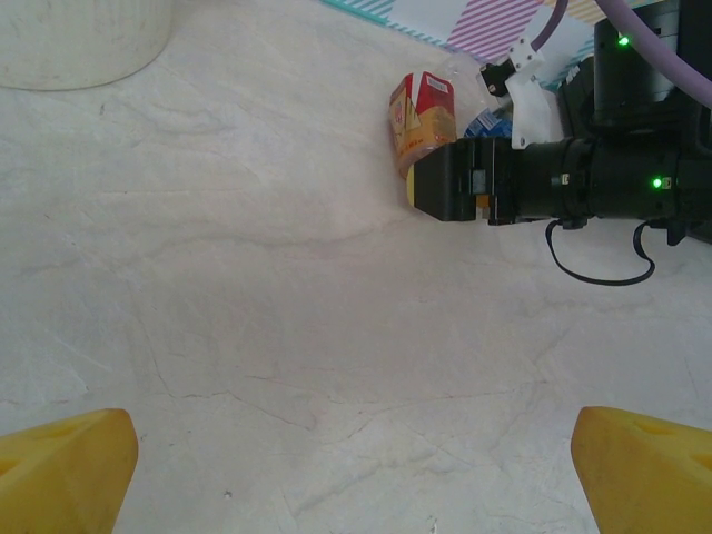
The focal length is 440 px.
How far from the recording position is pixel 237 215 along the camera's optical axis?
34.9 centimetres

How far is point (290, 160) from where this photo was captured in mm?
394

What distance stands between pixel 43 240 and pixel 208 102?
0.184 metres

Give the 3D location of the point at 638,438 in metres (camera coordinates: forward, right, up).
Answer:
(0.074, 0.049, -0.029)

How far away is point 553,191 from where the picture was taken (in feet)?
0.976

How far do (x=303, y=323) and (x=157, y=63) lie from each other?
0.276 m

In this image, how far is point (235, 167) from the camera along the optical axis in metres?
0.370

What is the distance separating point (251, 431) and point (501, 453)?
0.615 ft

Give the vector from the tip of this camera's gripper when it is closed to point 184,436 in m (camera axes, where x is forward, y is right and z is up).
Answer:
(0.172, -0.102, -0.067)

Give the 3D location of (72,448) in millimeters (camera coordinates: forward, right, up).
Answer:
(74, -47, -31)

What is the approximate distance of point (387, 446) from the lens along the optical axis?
0.994 feet

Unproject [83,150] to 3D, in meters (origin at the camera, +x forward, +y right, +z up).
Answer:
(0.330, -0.203, 0.090)

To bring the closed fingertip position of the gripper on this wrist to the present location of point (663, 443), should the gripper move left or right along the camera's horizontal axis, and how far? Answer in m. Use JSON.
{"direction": "right", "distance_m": 0.051}

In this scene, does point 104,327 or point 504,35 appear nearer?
point 104,327

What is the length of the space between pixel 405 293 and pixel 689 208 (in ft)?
0.651

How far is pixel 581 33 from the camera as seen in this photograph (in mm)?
575

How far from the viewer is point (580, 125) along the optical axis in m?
0.536

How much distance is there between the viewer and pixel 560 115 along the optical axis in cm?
58.6

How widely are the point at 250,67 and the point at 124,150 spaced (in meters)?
0.161

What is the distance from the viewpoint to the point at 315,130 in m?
0.421

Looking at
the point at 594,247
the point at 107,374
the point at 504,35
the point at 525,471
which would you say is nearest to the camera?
the point at 107,374

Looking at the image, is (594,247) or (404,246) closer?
(404,246)

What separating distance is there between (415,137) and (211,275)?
217 mm

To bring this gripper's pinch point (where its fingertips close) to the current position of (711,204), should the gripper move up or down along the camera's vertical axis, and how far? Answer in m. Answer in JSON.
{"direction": "up", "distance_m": 0.069}

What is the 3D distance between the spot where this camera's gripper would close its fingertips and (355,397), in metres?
0.226

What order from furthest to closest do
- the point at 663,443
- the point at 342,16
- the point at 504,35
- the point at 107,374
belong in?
the point at 504,35, the point at 342,16, the point at 107,374, the point at 663,443

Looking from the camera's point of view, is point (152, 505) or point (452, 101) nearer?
point (152, 505)
